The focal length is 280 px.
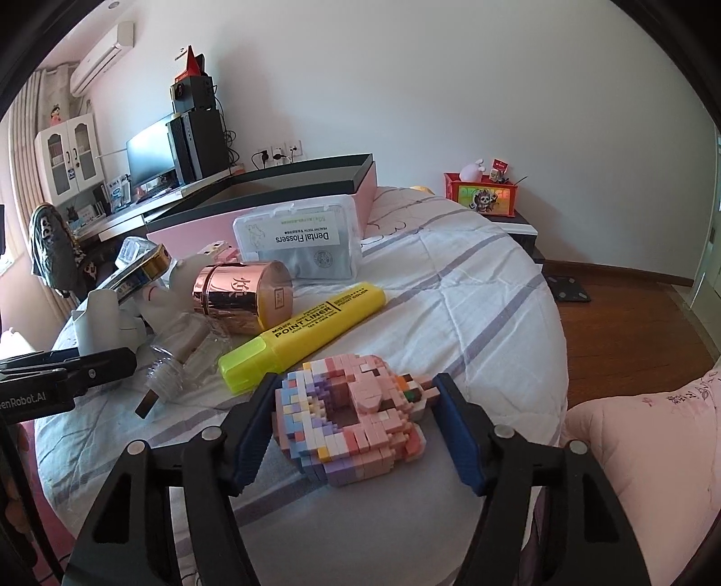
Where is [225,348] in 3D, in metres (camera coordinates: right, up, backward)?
(-0.074, -0.022, -0.146)

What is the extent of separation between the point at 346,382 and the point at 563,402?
0.108m

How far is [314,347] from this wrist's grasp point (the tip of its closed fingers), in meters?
0.031

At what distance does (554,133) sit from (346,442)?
5.574 feet

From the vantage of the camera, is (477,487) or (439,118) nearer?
(477,487)

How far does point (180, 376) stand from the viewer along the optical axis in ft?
0.421

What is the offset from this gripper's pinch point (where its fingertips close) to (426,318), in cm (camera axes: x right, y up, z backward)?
(4.0, 3.1, -2.9)

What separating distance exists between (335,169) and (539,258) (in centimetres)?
106.7

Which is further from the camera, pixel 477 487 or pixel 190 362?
pixel 190 362

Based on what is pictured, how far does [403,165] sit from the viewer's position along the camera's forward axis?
4.163 ft

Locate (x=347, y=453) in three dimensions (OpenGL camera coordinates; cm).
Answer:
(-0.2, -4.6, -8.1)

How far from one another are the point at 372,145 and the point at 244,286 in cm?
136.1

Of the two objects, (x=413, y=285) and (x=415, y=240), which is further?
(x=415, y=240)

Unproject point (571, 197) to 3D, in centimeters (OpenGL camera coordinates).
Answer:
(126.0, 64.9, -115.5)

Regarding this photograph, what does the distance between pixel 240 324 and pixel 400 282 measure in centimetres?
10.9

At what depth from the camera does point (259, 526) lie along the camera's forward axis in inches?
2.91

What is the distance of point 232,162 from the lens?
4.388ft

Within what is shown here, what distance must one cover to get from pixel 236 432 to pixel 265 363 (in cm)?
5.8

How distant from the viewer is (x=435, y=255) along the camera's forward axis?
21.8 centimetres

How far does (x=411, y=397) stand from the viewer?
10.2 cm

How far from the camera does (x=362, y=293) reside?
0.543 ft

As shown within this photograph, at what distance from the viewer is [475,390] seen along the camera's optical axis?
114 millimetres

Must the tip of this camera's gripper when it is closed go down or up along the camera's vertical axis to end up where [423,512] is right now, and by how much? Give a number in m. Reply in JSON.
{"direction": "down", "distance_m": 0.034}

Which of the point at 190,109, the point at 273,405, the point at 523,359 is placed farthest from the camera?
the point at 190,109

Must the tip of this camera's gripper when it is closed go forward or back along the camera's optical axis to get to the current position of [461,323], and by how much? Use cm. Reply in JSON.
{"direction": "forward", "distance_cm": 2.1}

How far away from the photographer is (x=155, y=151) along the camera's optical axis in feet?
3.805

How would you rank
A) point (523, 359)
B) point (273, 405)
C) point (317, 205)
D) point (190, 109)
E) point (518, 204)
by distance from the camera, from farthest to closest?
point (518, 204) → point (190, 109) → point (317, 205) → point (523, 359) → point (273, 405)
